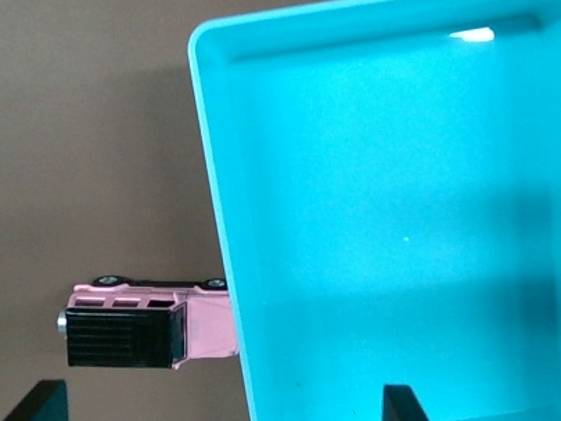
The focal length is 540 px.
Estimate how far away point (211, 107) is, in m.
0.300
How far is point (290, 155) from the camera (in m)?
0.384
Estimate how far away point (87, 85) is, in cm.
37.4
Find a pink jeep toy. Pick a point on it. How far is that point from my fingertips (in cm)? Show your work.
Where the fingertips would meet: at (229, 393), depth ≈ 16.4 cm
Pink jeep toy: at (118, 321), depth ≈ 35.5 cm
Ahead = object depth - fingertip depth = 35.5 - 16.4 = 19.1 cm
Right of the fingertips ≈ -8.7 cm
Down from the fingertips ≈ 2.2 cm
Distance = √(ahead² + right² + down²) = √(19.1² + (-8.7)² + 2.2²) = 21.1 cm
